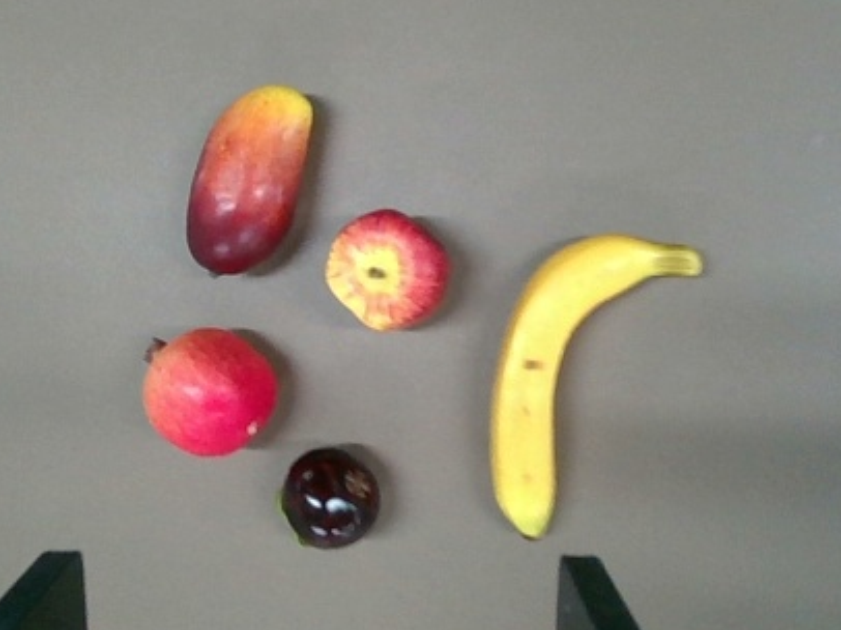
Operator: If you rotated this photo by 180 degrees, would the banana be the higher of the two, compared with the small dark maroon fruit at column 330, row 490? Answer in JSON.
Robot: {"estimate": "no"}
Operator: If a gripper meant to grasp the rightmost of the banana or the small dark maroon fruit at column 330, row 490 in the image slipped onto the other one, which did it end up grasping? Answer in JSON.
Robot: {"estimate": "the small dark maroon fruit"}
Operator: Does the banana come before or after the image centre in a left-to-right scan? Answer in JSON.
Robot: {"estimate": "after"}
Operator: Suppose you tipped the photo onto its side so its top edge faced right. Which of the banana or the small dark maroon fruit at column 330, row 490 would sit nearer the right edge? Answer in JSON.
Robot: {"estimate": "the banana"}
